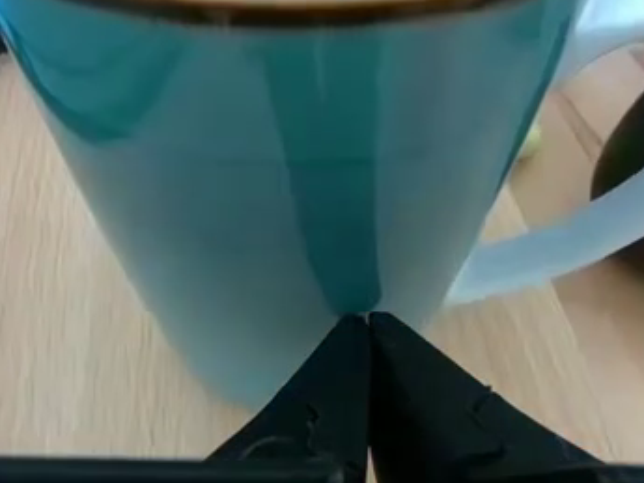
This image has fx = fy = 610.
depth to pixel <514, 351>:
0.17 m
depth to pixel <159, 411>:
0.15 m
depth to pixel <497, 349>:
0.17 m
depth to pixel <40, 332>:
0.17 m
depth to pixel <514, 401>:
0.16 m
